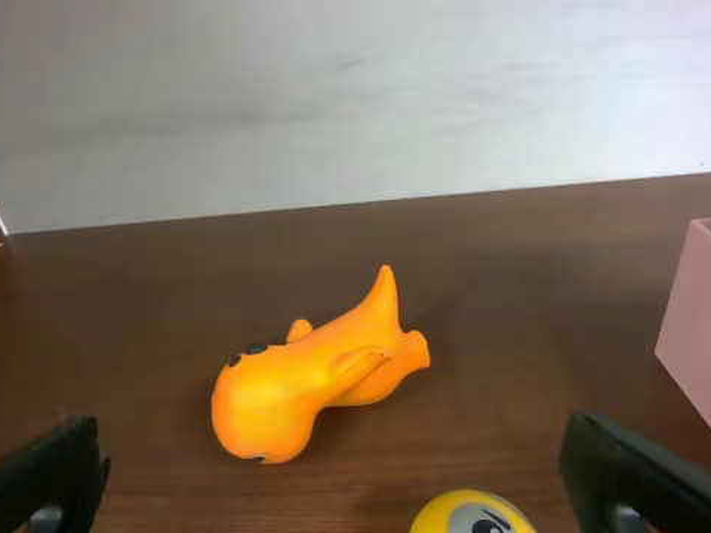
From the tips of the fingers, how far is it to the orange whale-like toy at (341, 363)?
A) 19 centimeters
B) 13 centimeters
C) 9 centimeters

A

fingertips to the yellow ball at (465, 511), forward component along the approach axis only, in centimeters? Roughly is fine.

6 centimeters.

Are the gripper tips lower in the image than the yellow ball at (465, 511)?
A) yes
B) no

B

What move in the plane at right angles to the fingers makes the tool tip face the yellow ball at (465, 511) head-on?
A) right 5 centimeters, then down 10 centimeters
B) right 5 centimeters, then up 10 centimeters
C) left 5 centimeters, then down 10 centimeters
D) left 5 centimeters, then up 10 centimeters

A

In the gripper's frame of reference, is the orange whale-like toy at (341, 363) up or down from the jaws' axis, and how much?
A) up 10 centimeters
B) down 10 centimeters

B

